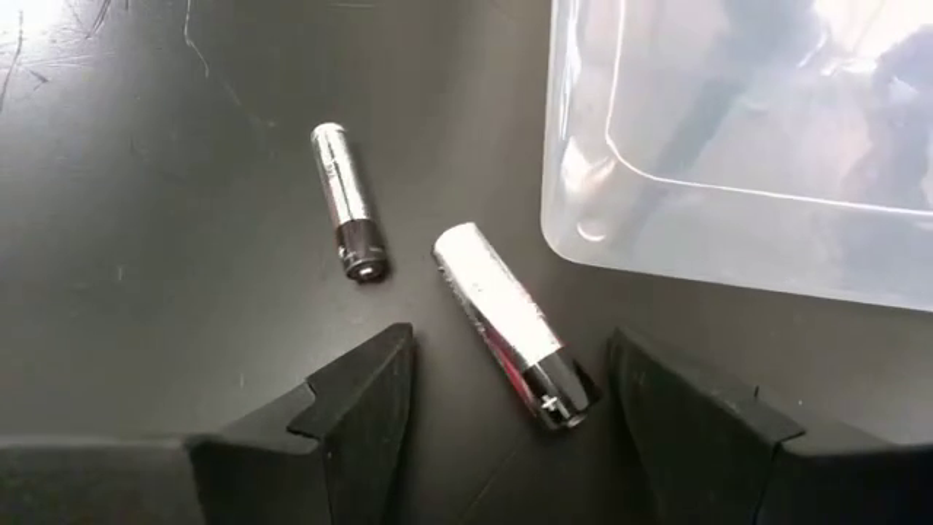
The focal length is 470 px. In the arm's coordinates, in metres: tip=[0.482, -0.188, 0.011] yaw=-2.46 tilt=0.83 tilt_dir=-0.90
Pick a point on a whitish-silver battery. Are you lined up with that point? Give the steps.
Whitish-silver battery: at (510, 324)
Going straight down, the gripper lands at: (514, 349)
Gap right in the image ≈ -0.002 m
Gap up in the image ≈ 0.002 m
Image right, in the arm's axes = (cos(yaw), sin(yaw)) = (cos(-2.46), sin(-2.46)) = (-0.777, -0.630)
Image up, in the arm's axes = (-sin(yaw), cos(yaw)) = (0.630, -0.777)
Move = gap right × image right + gap up × image up = -0.002 × (-0.777, -0.630) + 0.002 × (0.630, -0.777) = (0.003, 0.000) m
Target = tip + move = (0.482, -0.188) + (0.003, 0.000) = (0.485, -0.188) m
Length of the move = √(0.003² + 0.000²) = 0.003 m
Lined up (within 0.02 m)? 0.003 < 0.02, so yes
